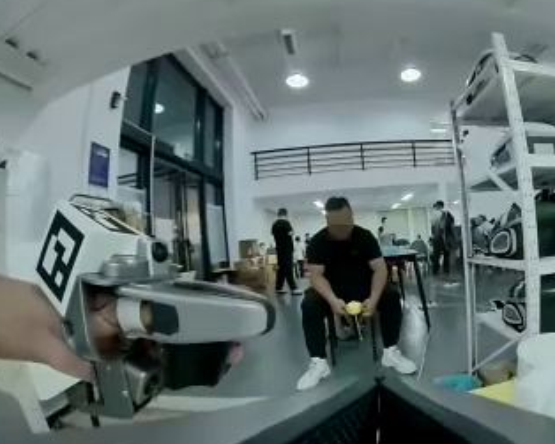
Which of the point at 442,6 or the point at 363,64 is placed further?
the point at 363,64

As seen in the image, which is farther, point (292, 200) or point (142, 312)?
point (292, 200)

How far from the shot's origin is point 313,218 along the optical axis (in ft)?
25.486

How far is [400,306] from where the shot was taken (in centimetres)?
158.5

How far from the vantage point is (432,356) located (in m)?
1.663

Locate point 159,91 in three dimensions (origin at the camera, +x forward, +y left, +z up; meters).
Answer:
(4.731, 2.169, 2.251)

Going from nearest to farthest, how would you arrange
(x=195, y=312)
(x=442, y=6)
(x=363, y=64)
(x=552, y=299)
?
(x=195, y=312), (x=552, y=299), (x=442, y=6), (x=363, y=64)

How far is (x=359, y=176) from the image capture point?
23.102 feet

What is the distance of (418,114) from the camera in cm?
665.9

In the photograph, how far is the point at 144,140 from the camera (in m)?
4.140

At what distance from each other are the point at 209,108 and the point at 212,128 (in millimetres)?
474

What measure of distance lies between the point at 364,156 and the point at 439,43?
3.466m

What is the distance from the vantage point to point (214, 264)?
251.27 inches

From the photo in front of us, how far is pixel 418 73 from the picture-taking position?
5462mm

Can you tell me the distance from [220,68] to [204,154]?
189.9 centimetres

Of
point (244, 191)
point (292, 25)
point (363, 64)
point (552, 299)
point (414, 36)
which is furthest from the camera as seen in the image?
point (244, 191)

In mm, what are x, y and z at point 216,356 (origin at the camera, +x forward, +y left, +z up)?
(213, 55, -106)

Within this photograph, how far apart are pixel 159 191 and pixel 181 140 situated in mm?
1292

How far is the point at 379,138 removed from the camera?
22.857 ft

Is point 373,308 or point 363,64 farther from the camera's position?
point 363,64

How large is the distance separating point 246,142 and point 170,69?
314.8cm

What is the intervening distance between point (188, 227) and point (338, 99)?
5.188m

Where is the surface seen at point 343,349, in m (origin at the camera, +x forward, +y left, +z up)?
(2.048, -0.497, -1.065)
